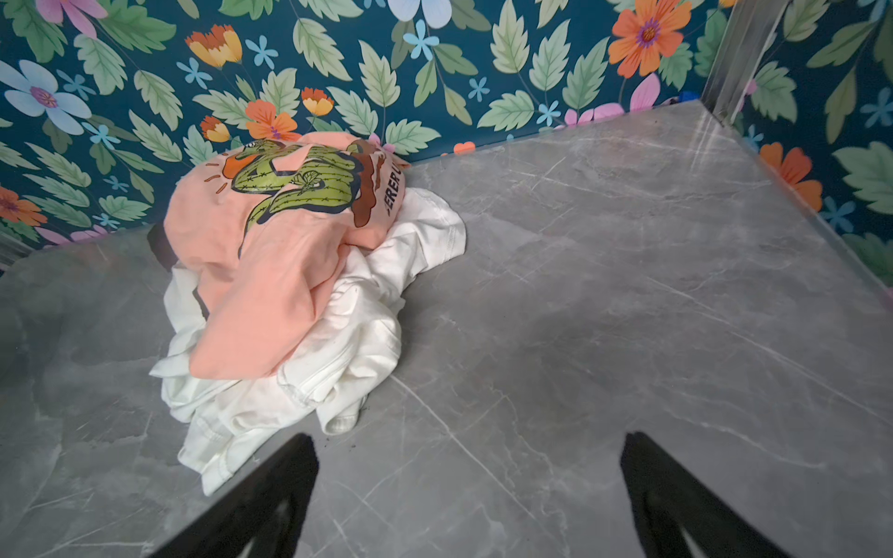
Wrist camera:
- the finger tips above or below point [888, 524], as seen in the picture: above
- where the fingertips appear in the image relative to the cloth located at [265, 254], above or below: below
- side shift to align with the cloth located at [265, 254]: left by 16 centimetres
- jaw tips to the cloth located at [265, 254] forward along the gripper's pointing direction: 17 centimetres
